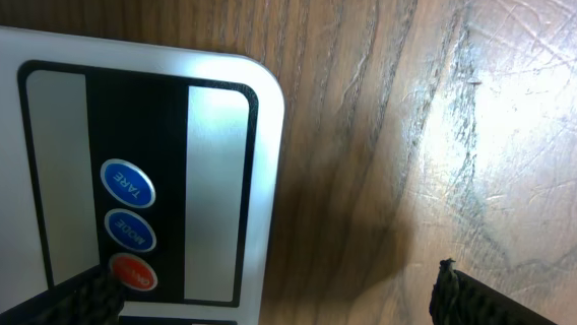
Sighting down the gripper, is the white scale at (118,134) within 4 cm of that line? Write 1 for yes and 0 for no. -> 0
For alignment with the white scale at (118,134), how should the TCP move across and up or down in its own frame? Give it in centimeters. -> 3.9 cm to the left, 4.5 cm up.
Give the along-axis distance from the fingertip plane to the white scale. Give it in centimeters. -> 0.7 cm.
